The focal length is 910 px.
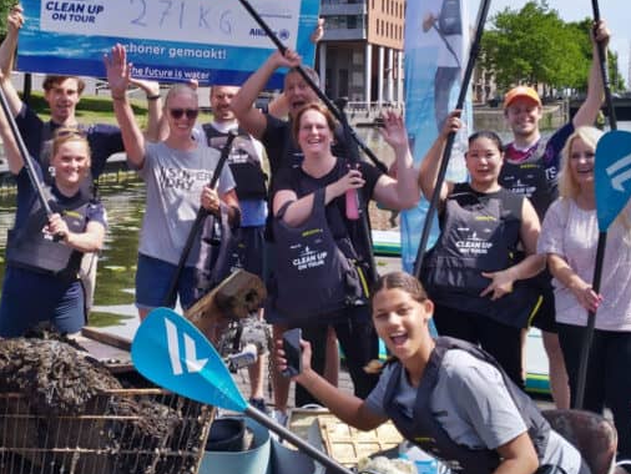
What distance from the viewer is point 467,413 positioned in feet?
9.42

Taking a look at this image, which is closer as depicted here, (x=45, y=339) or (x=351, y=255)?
(x=45, y=339)

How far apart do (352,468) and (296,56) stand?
2.12 metres

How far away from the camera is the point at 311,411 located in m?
4.50

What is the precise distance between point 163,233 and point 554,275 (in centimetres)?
196

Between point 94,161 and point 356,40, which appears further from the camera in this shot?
point 356,40

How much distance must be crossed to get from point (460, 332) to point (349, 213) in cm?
82

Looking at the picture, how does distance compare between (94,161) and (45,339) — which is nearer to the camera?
(45,339)

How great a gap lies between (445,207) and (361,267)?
60cm

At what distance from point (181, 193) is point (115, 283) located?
8226 mm

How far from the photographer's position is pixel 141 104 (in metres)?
43.7

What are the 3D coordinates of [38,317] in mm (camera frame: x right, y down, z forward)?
(-1330, 386, 4295)

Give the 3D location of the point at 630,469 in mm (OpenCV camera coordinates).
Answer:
(1309, 965, 4016)

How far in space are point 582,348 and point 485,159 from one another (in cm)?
123

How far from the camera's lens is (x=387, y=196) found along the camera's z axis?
4450 millimetres

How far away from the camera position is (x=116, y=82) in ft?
15.4

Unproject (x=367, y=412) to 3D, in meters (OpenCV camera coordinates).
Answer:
(0.17, 0.60, 3.23)

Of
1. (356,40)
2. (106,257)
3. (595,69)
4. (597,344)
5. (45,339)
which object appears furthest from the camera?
(356,40)

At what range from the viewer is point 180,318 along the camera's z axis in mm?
2515

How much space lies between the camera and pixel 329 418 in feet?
14.7

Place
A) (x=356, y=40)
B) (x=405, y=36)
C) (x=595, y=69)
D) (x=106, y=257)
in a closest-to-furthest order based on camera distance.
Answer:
(x=595, y=69) < (x=405, y=36) < (x=106, y=257) < (x=356, y=40)

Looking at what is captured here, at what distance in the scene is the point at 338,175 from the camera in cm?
445

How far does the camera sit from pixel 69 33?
5.05m
